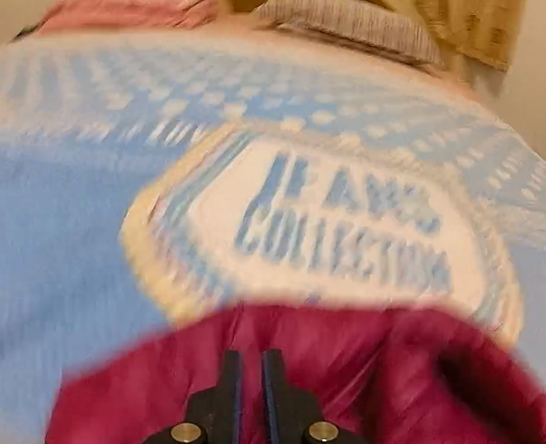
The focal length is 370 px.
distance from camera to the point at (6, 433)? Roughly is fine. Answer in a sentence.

The photo places the point at (6, 433) at a depth of 114 mm.

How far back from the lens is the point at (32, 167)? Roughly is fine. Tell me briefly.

The scene depth at the point at (32, 167) is 286 mm.

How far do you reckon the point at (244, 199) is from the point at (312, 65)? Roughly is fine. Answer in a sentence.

The point at (244, 199) and the point at (312, 65) are 565 mm apart.

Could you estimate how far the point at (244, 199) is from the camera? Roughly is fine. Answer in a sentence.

Looking through the camera, the point at (244, 199) is about 292 mm away.

